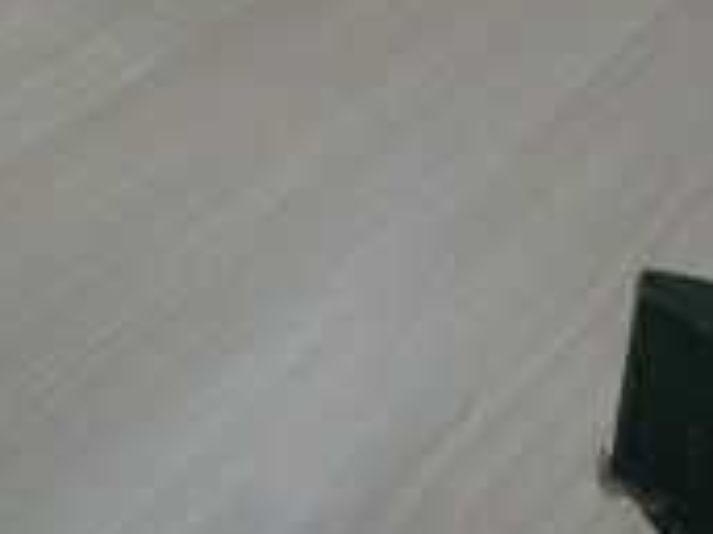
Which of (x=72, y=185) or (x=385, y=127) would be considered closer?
(x=72, y=185)

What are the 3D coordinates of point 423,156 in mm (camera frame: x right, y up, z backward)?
(14, 25, -207)

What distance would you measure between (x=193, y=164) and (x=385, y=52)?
6.2cm

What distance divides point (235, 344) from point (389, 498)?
4.0cm

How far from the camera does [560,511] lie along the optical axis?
0.156m

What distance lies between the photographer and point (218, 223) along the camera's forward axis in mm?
187

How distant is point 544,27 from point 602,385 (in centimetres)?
10.9

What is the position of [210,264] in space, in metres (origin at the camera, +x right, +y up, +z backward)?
(-0.029, 0.000, -0.179)

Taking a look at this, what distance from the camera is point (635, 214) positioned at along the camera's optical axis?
20.2 cm

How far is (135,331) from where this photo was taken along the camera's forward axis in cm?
16.7

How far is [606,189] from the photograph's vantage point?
206mm

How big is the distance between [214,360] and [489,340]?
0.052 meters

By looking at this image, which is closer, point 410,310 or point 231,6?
point 410,310

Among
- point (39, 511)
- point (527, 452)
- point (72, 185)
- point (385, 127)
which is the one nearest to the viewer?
point (39, 511)

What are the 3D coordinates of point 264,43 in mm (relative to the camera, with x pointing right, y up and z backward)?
(-24, 56, -227)

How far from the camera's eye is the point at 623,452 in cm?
10.2

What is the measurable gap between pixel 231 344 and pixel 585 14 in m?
0.141

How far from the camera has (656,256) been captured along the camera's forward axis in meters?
0.195

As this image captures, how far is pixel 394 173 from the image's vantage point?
0.202 metres

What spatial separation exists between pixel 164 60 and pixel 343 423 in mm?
107

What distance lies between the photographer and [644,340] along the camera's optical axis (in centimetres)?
9.7

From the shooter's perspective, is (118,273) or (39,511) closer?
(39,511)

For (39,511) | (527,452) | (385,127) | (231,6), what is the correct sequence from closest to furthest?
1. (39,511)
2. (527,452)
3. (385,127)
4. (231,6)
